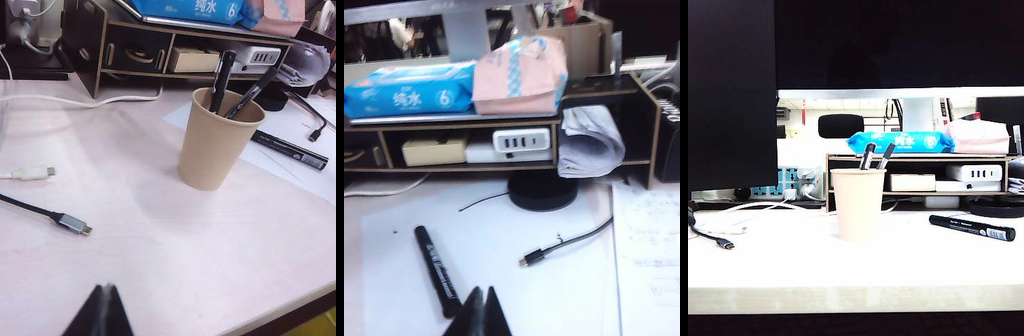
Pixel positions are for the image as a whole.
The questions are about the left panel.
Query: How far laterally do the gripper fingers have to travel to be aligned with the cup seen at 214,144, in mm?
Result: 81 millimeters right
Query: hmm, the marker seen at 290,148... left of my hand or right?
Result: right
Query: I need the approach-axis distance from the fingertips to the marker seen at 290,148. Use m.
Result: 0.346 meters
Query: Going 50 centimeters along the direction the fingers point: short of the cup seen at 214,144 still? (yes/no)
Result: no
